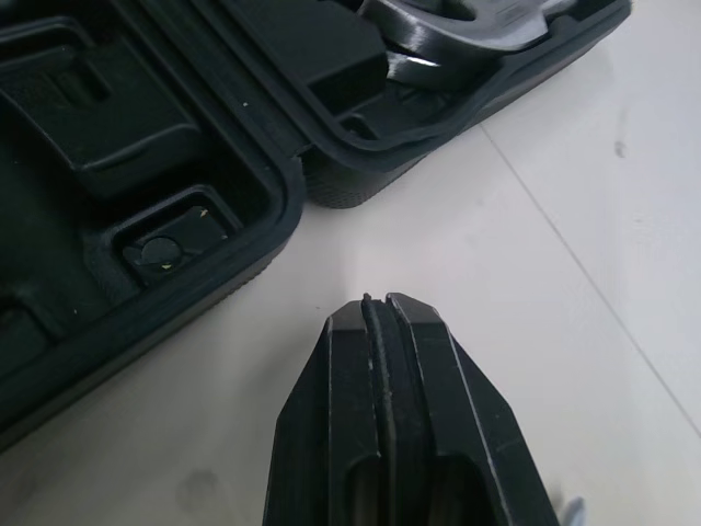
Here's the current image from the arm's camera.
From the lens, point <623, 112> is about 209 mm away.
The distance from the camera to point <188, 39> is 106 mm.
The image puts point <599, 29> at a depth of 168 mm.
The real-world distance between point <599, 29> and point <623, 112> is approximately 57 mm.
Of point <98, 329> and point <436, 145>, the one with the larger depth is point <436, 145>.
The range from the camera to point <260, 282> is 116 mm.
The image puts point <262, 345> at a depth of 110 mm.
